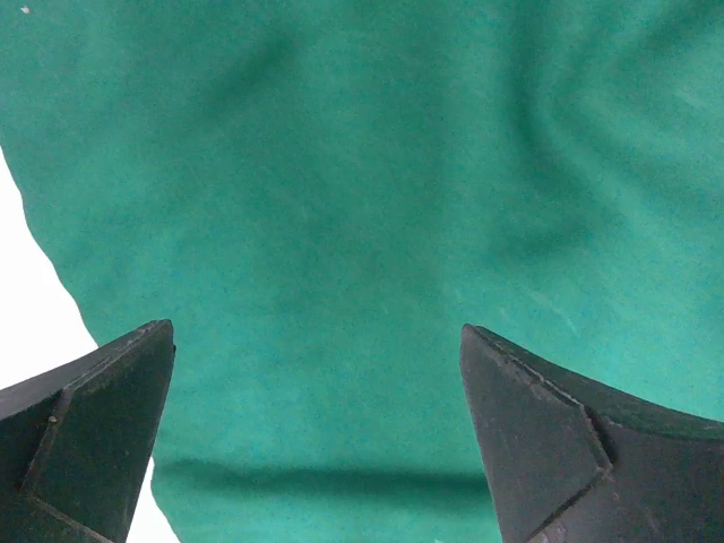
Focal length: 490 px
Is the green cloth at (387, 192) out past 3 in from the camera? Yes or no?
Yes.
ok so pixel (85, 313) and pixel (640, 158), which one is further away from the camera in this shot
Pixel (85, 313).
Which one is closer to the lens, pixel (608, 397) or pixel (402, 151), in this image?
Pixel (608, 397).
